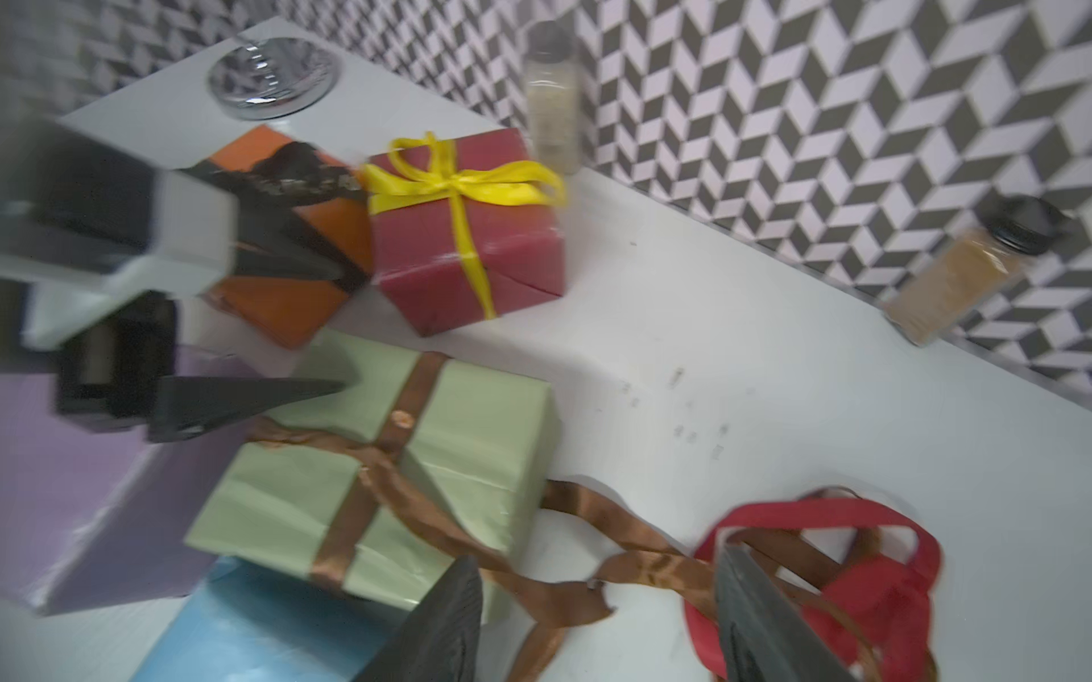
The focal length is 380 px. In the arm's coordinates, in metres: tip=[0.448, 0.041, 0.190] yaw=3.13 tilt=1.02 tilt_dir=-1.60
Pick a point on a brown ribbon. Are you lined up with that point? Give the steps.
Brown ribbon: pixel (563, 604)
Spot straight below the gripper: (558, 590)
Offset right in the picture ≈ 0.004 m
Offset up in the picture ≈ -0.007 m
Picture right, in the arm's axes = (cos(yaw), sin(yaw)) = (cos(3.13), sin(3.13)) = (-1.000, 0.012)
Picture up, in the arm's axes = (-sin(yaw), cos(yaw)) = (-0.012, -1.000)
Move = offset right * picture right + offset up * picture up = 0.004 * (-1.000, 0.012) + (-0.007) * (-0.012, -1.000) = (-0.004, 0.007) m
Goal = tip + move = (0.448, 0.041) + (-0.004, 0.007) = (0.444, 0.048) m
Distance to move = sqrt((-0.004)^2 + 0.007^2) = 0.008 m
Lined up (within 0.02 m)? 0.008 < 0.02, so yes
